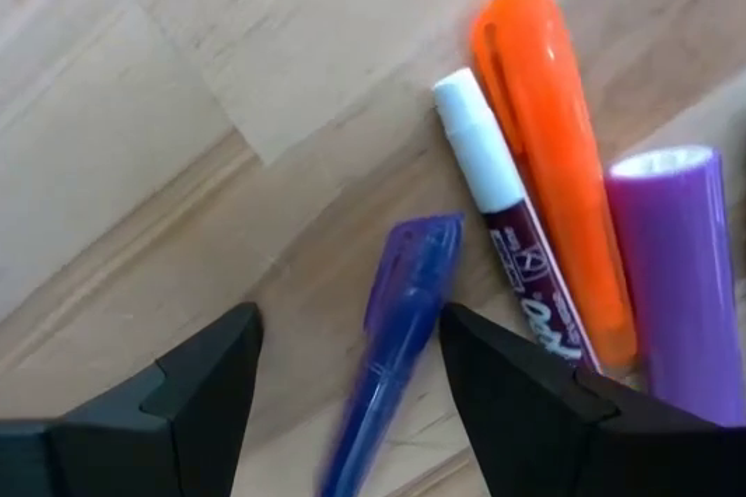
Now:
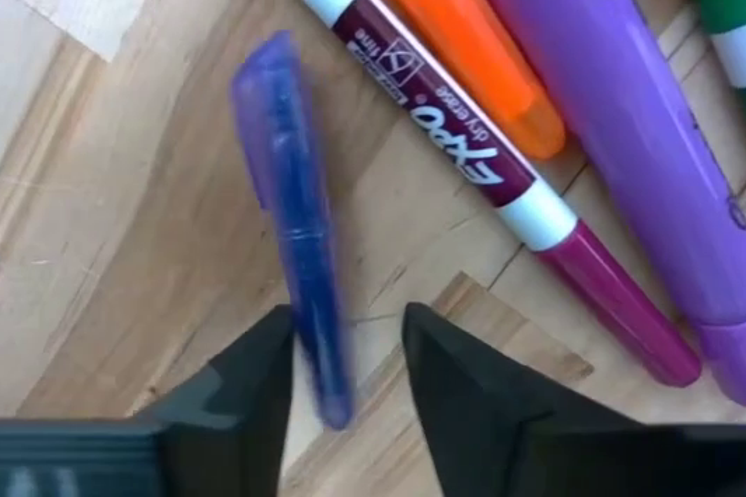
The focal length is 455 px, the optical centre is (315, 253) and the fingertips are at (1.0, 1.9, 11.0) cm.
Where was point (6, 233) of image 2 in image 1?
[104, 280]
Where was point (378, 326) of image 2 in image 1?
[416, 452]
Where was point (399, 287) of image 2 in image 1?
[447, 426]
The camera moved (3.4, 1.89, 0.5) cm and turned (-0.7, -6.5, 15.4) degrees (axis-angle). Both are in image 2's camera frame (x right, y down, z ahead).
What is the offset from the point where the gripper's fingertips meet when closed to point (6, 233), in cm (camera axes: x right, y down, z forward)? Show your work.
In image 1: (104, 280)
Lens distortion: small
Corrected for the turn = (104, 280) rotated by (0.7, 6.5, -15.4) degrees = (177, 319)
Parallax in x = 177 - 6 = 171 px
Pixels from centre = 177 - 315 = -138 px
Depth = (focal length · move right - pixels from centre · move ahead) / parallax = (455 · 3.4 - (-138) · 0.5) / 171 = (1547 - (-69)) / 171 = 1616 / 171 = 9.5 cm
Right of the camera = (x - centre x) · depth / focal length = (6 - 315) · 9.5 / 455 = -6.5 cm
Down from the camera = (y - centre y) · depth / focal length = (233 - 253) · 9.5 / 455 = -0.4 cm
Offset = (right, down, depth) - fingertips = (-6.5, -0.4, 9.5) - (1.0, 1.9, 11.0) = (-7.5, -2.3, -1.5) cm
Is that point where the fingertips would close? no
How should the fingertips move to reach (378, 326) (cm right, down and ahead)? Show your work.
In image 1: (416, 452)
Lens distortion: small
Corrected for the turn = (416, 452) rotated by (0.7, 6.5, -15.4) degrees = (522, 411)
Parallax in x = 522 - 378 = 144 px
Pixels from centre = 522 - 315 = 207 px
Depth = (focal length · move right - pixels from centre · move ahead) / parallax = (455 · 3.4 - 207 · 0.5) / 144 = (1547 - 103.5) / 144 = 1443.5 / 144 = 10.0 cm
Right of the camera = (x - centre x) · depth / focal length = (378 - 315) · 10.0 / 455 = 1.4 cm
Down from the camera = (y - centre y) · depth / focal length = (326 - 253) · 10.0 / 455 = 1.6 cm
Offset = (right, down, depth) - fingertips = (1.4, 1.6, 10.0) - (1.0, 1.9, 11.0) = (0.4, -0.3, -1.0) cm
Is that point where the fingertips would close? yes
